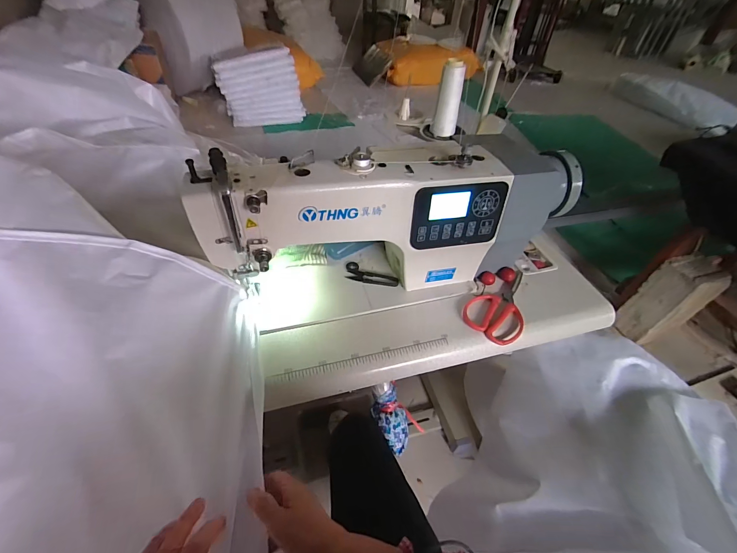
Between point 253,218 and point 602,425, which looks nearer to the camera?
point 253,218

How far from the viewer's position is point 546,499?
2.087 feet

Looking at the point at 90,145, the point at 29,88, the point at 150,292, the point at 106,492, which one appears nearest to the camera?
the point at 106,492

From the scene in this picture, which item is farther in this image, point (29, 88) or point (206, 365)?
point (29, 88)

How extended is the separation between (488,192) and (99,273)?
0.561 m

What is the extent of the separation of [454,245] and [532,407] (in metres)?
0.468

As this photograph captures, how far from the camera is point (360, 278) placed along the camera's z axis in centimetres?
64.3

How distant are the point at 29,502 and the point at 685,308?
1952 mm

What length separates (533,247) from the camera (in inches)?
29.32

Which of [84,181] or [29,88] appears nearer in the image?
[84,181]

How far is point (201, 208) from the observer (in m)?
0.420

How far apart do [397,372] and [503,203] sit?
31.4 cm

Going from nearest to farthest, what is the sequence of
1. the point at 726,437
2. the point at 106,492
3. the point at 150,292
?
the point at 106,492 → the point at 150,292 → the point at 726,437

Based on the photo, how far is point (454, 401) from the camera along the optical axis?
115.8 cm

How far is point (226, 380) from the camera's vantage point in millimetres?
479

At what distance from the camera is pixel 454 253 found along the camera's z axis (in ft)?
1.921

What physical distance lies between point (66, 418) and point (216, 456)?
6.65 inches

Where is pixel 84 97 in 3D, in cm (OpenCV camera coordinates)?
(-100.9, -63.4, 119.6)

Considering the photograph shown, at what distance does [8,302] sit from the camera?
0.422 meters

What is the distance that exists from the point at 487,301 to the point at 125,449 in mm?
568

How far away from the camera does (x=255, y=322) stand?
0.548 metres

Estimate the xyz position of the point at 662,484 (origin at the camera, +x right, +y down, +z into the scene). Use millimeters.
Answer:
(508, 361, 583)

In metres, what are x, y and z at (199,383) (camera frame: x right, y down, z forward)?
(-0.228, 0.145, 0.455)
